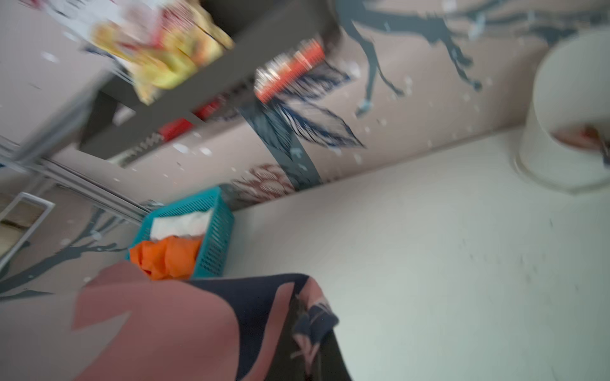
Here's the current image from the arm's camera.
How much farther from the viewer is the basket @ 217,230 than pixel 141,60? -> 31.8 centimetres, approximately.
Compare the depth of pixel 51,90 and pixel 504,295. Which is farther? -> Pixel 51,90, by depth.
I'd like the distance from the camera to pixel 142,145. -> It's about 33.0 centimetres away.
Camera distance of the counter @ 429,247? -> I'd say 38.3 centimetres.
farther from camera: pixel 514,139 or pixel 455,337? -> Looks like pixel 514,139.
distance camera pixel 194,174 -> Roughly 64.0 centimetres from the viewpoint.
How far apart, point to point, are pixel 141,60 and the counter @ 429,247? -> They're about 49.4 centimetres apart.
